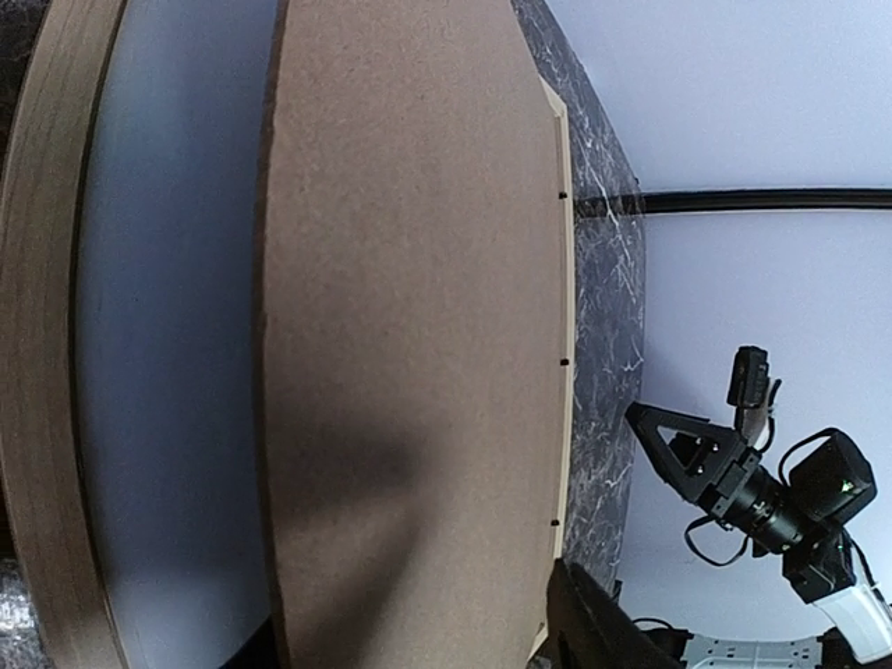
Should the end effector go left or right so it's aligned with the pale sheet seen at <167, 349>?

Left.

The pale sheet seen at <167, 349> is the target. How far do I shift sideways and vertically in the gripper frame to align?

Left 0.081 m; up 0.033 m.

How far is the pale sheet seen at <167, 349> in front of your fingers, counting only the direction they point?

About 0.050 m.

